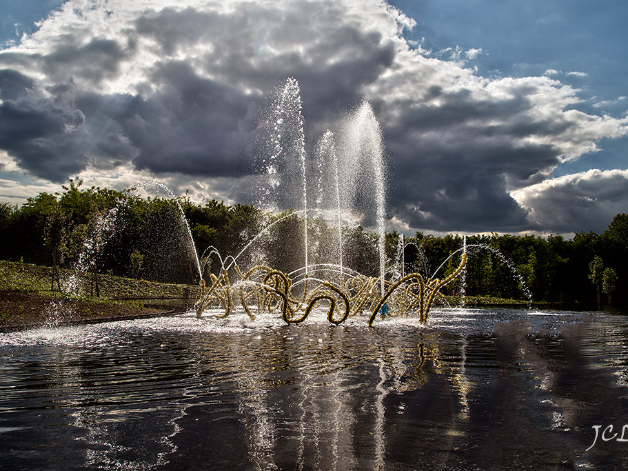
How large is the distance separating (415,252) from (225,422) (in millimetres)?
49885

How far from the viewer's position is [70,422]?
487 centimetres

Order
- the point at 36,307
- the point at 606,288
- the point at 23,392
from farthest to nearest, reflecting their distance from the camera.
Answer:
the point at 606,288
the point at 36,307
the point at 23,392

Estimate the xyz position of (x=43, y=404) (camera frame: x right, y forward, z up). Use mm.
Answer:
(-3302, 5599, -2059)

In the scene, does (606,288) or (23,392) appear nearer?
(23,392)

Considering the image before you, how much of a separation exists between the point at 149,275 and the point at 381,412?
49.0m

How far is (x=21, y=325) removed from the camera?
45.2 feet

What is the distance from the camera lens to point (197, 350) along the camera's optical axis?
975 centimetres

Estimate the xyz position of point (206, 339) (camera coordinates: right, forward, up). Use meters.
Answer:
(-2.71, 11.62, -2.62)

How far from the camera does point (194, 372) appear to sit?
24.3 ft

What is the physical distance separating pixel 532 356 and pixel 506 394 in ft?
12.3

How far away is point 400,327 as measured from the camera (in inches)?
592

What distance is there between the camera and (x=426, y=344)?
10.8 metres

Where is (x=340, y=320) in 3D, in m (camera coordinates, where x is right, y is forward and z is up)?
(0.85, 15.03, -2.76)

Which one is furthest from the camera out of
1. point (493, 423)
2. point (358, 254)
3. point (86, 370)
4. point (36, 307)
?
point (358, 254)

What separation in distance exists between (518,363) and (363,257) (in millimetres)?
46232

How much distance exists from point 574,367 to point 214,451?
259 inches

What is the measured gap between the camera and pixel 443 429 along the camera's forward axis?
4.53 m

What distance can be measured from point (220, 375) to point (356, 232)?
47.3 m

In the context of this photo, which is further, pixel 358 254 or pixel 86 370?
pixel 358 254

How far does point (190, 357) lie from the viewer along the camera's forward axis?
887cm

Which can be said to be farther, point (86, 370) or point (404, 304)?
point (404, 304)

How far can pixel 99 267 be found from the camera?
47.1m
